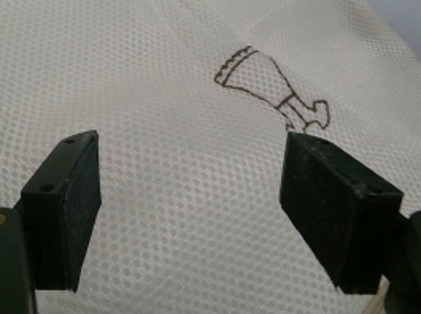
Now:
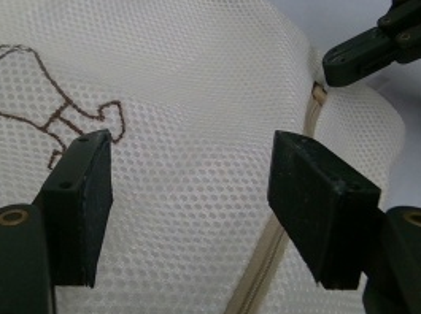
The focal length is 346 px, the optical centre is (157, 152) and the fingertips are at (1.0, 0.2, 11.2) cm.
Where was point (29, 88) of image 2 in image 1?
[269, 78]
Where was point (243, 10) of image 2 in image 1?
[392, 55]
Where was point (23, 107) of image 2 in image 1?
[264, 90]
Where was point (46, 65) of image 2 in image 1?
[279, 66]
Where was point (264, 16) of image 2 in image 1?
[409, 63]
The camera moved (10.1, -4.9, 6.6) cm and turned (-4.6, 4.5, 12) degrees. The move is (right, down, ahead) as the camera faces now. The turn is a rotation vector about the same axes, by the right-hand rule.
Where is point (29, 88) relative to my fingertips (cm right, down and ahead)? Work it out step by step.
Match in image 1: (269, 78)
Lens distortion: small
With the camera's turn undone = (269, 78) rotated by (4.6, -4.5, -12) degrees = (221, 31)
Disparity in x = 221 - 29 = 192 px
Pixels from centre = 221 - 157 = 64 px
Depth = (focal length · move right - pixels from centre · move ahead) / disparity = (346 · 10.1 - 64 · 6.6) / 192 = (3494.6 - 422.4) / 192 = 3072.2 / 192 = 16.0 cm
Right of the camera = (x - centre x) · depth / focal length = (29 - 157) · 16.0 / 346 = -5.9 cm
Down from the camera = (y - centre y) · depth / focal length = (88 - 152) · 16.0 / 346 = -3.0 cm
Offset = (right, down, depth) - fingertips = (-5.9, -3.0, 16.0) - (1.0, 0.2, 11.2) = (-6.9, -3.2, 4.8) cm
Between the fingers? no
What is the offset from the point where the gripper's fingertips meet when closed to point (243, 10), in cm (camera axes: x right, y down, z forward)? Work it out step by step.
Match in image 1: (392, 55)
Lens distortion: small
With the camera's turn undone = (392, 55) rotated by (4.6, -4.5, -12) degrees = (334, -14)
Disparity in x = 334 - 243 = 91 px
Pixels from centre = 334 - 157 = 177 px
Depth = (focal length · move right - pixels from centre · move ahead) / disparity = (346 · 10.1 - 177 · 6.6) / 91 = (3494.6 - 1168.2) / 91 = 2326.4 / 91 = 25.6 cm
Right of the camera = (x - centre x) · depth / focal length = (243 - 157) · 25.6 / 346 = 6.4 cm
Down from the camera = (y - centre y) · depth / focal length = (10 - 152) · 25.6 / 346 = -10.5 cm
Offset = (right, down, depth) - fingertips = (6.4, -10.5, 25.6) - (1.0, 0.2, 11.2) = (5.4, -10.7, 14.4) cm
Between the fingers? no
